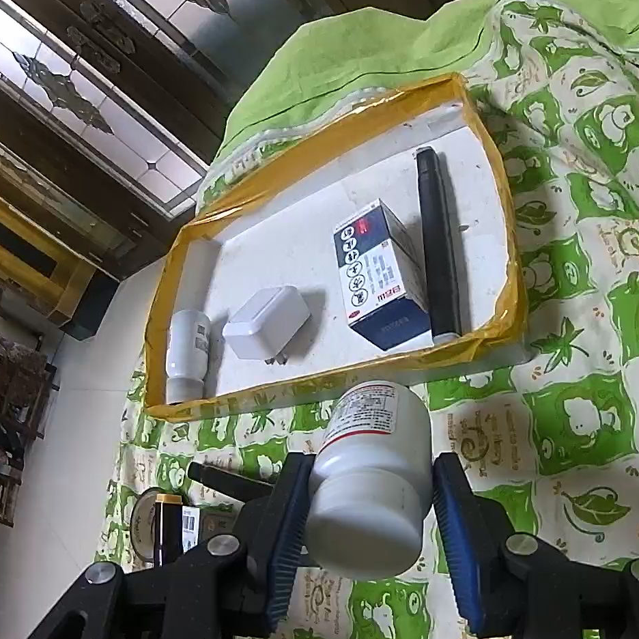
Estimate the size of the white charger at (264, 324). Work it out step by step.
Actual size ≈ 5.5 cm
Opposite edges: (244, 360), (288, 285)
Size in the image = sqrt((288 - 244)^2 + (360 - 285)^2) = 87 px
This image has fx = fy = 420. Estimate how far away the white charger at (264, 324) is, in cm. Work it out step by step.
Depth = focal length * actual size / size in the image = 420 * 5.5 / 87 = 26.6 cm
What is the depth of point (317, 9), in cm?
80.6
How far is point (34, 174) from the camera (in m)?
1.542
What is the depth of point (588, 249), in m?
0.179
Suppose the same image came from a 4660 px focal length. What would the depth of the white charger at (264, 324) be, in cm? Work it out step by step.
Depth = focal length * actual size / size in the image = 4660 * 5.5 / 87 = 294.6 cm
